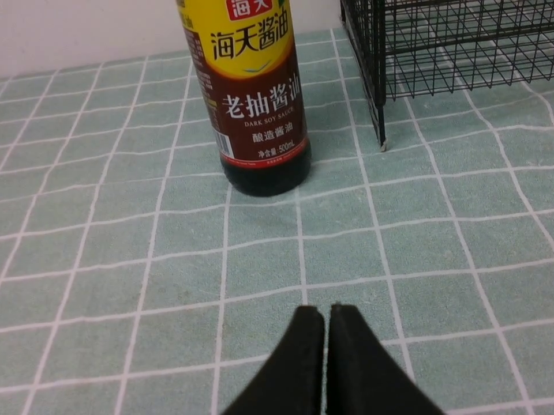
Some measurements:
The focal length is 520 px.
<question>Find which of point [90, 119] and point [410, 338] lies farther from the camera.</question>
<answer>point [90, 119]</answer>
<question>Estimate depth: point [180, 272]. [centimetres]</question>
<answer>29.7</answer>
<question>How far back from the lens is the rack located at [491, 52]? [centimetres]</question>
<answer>44.1</answer>
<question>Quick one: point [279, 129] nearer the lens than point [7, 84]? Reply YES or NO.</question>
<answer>YES</answer>
